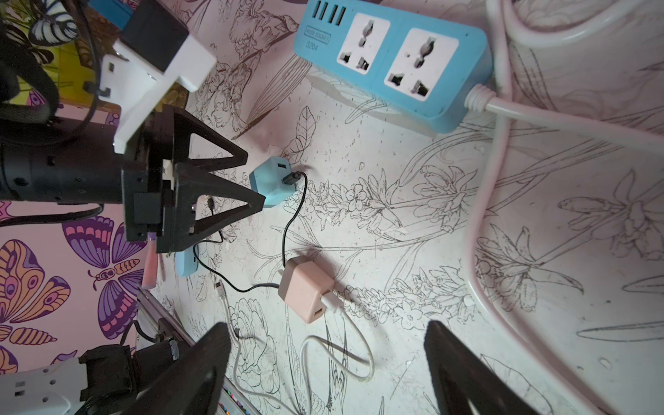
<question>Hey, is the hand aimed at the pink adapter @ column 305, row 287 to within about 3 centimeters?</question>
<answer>No.</answer>
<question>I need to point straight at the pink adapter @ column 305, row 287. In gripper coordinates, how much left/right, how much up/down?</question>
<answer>2.0 centimeters to the left; 6.8 centimeters down.</answer>
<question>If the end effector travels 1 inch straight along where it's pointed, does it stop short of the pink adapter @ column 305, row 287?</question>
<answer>Yes.</answer>
